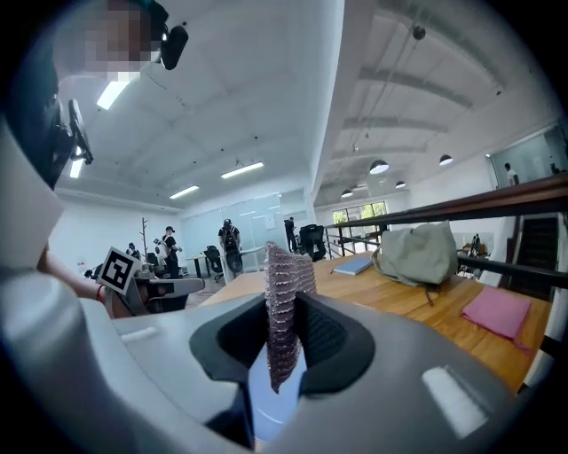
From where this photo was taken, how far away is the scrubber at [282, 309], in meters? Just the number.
0.08
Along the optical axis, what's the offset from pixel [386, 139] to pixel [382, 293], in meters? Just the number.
-2.71
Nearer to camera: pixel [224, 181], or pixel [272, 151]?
pixel [272, 151]
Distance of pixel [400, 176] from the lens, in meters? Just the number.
4.48
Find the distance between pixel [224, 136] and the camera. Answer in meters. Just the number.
2.76
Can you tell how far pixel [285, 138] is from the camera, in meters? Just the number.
3.16
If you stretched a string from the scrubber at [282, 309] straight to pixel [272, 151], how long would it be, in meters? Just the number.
4.18
